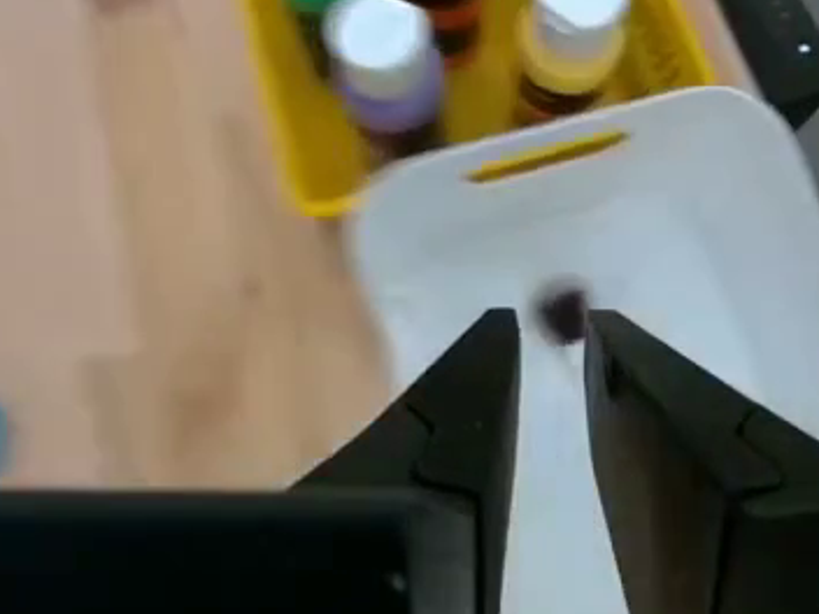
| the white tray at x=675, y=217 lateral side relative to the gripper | Right. |
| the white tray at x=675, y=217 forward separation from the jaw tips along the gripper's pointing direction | 0.187 m. |
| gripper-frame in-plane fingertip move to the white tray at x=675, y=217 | 0.066 m to the right; 0.054 m down. |
